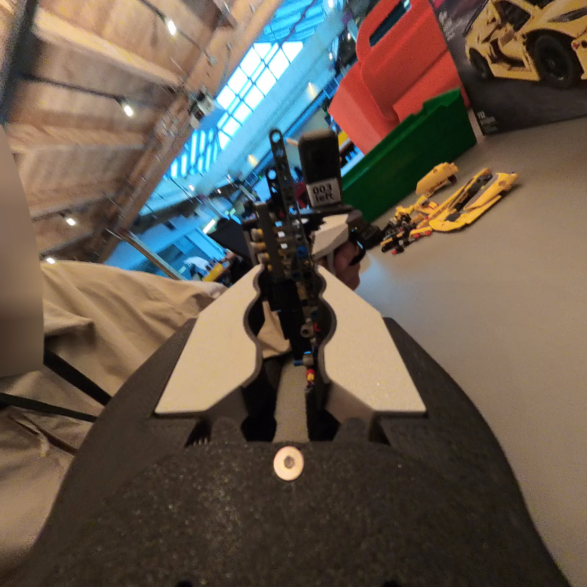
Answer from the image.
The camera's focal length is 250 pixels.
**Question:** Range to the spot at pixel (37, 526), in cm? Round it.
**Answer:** Approximately 24 cm.

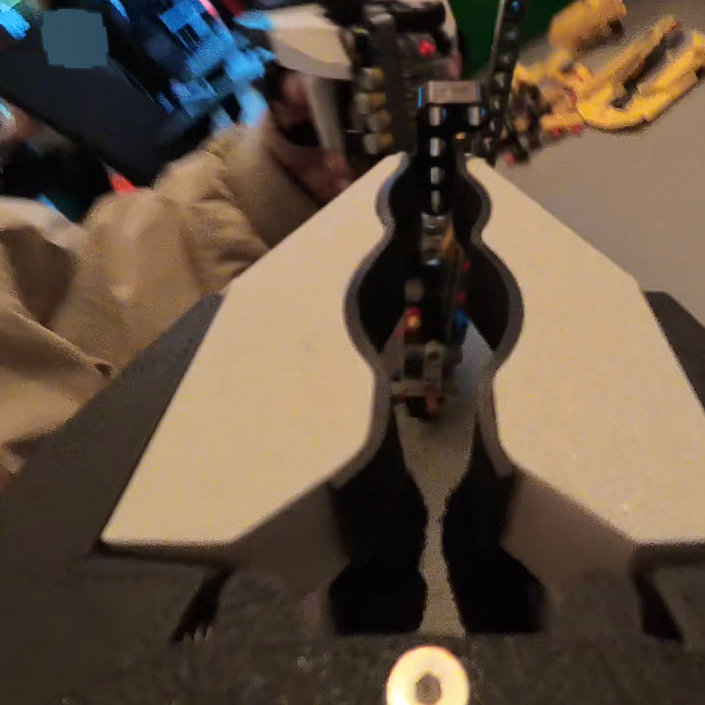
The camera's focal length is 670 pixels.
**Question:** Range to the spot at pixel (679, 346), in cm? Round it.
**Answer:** Approximately 8 cm.

